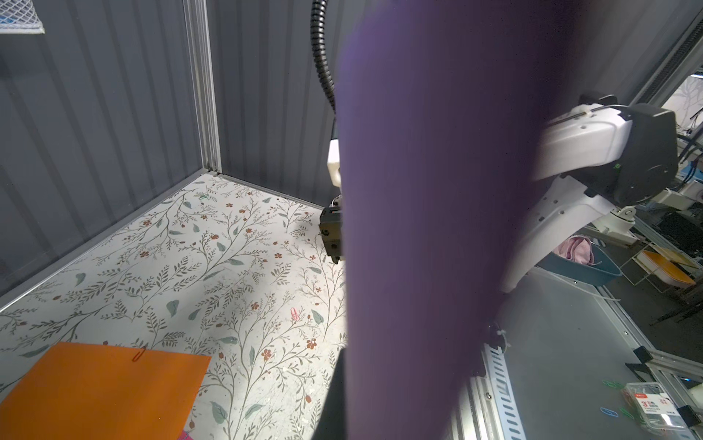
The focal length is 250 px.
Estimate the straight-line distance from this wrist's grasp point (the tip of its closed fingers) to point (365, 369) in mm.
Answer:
27

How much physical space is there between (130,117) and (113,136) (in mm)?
50

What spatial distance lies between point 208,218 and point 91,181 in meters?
0.212

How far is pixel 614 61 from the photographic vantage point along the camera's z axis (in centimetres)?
50.5

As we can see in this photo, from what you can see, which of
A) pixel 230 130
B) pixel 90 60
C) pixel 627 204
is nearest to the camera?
pixel 627 204

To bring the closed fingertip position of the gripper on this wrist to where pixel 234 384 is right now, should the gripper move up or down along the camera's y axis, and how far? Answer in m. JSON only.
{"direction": "down", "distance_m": 0.179}

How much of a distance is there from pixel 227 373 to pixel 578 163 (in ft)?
1.804

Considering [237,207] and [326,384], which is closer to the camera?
[326,384]

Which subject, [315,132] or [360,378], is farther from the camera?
[315,132]

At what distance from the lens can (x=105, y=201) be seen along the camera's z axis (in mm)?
522

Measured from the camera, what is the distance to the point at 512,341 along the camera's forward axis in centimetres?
54.0

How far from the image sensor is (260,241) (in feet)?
1.936

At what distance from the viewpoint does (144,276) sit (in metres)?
0.459

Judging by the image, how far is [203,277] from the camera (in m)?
0.486

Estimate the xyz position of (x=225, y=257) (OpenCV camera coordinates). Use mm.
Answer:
(-271, 77, 532)

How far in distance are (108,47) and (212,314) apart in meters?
0.491

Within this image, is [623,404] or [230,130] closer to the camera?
[623,404]

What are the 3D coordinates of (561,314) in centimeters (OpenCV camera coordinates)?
(54.4, 23.0, 63.7)

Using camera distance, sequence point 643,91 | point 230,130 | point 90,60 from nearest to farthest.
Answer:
point 90,60 < point 643,91 < point 230,130

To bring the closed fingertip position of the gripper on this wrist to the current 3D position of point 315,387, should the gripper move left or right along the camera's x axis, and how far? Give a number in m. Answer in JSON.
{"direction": "left", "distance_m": 0.057}

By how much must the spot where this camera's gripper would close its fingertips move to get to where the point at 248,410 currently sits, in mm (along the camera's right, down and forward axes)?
(-145, 203, 253)

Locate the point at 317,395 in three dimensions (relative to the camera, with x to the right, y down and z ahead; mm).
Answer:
(-52, 255, 382)

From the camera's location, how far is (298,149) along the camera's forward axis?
2.404ft

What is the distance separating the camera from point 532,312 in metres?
0.621

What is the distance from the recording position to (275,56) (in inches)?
24.15

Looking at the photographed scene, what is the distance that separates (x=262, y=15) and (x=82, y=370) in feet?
2.298

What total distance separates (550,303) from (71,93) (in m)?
1.112
